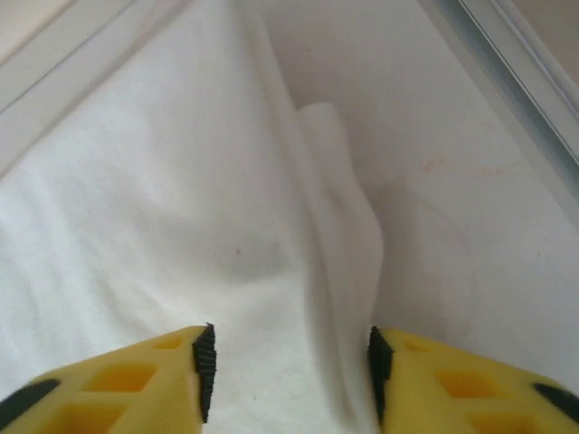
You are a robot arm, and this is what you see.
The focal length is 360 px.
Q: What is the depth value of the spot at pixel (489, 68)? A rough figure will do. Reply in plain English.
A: The distance between the lens and the spot at pixel (489, 68) is 13 cm.
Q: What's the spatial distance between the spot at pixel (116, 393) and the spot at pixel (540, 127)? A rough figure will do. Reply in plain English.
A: Measured point to point, the spot at pixel (116, 393) and the spot at pixel (540, 127) are 15 cm apart.
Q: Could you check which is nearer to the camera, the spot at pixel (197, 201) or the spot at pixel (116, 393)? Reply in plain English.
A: Between the spot at pixel (116, 393) and the spot at pixel (197, 201), the nearer to the camera turns out to be the spot at pixel (116, 393).
